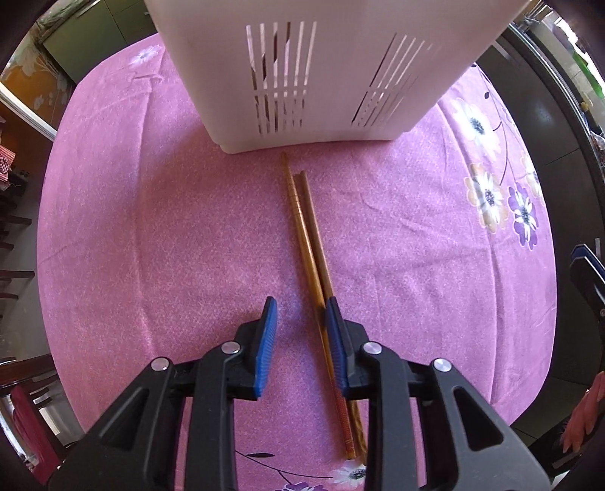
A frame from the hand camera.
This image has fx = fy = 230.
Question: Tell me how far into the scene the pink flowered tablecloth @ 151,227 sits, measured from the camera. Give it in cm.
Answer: 13.2 centimetres

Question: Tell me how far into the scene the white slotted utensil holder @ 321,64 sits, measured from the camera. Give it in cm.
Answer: 7.2 centimetres

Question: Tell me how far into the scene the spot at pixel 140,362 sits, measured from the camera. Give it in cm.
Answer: 12.0 centimetres

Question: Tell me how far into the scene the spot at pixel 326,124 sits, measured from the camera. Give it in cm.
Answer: 12.1 centimetres

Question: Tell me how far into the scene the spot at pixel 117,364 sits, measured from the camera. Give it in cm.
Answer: 11.8 centimetres

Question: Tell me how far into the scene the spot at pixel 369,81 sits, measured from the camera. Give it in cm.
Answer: 8.4 centimetres

